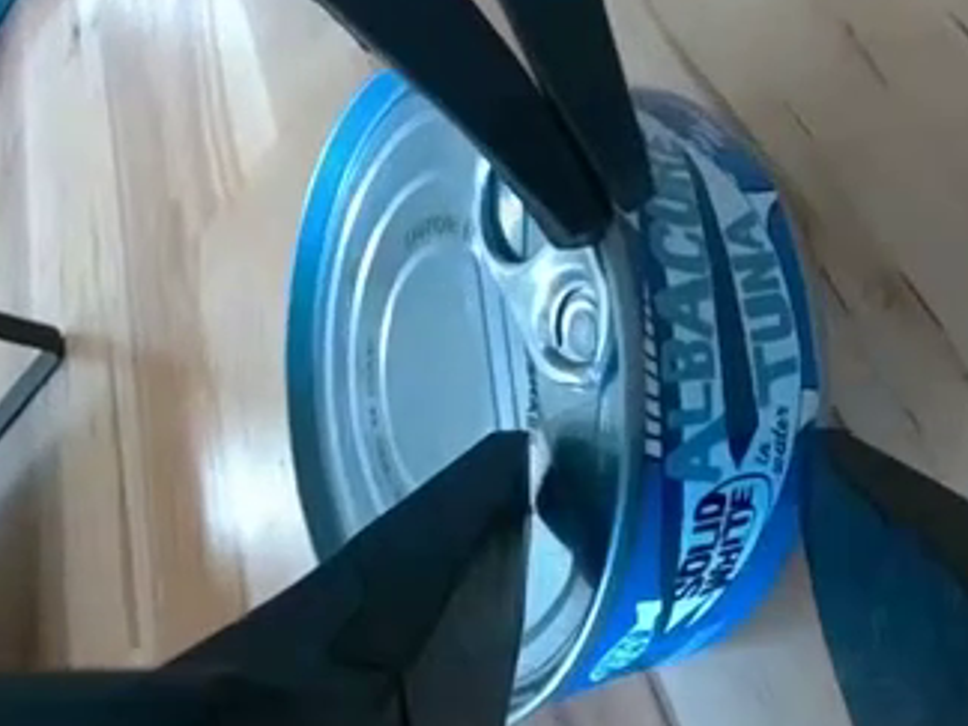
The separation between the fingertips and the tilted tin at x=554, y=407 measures 0.016 metres.
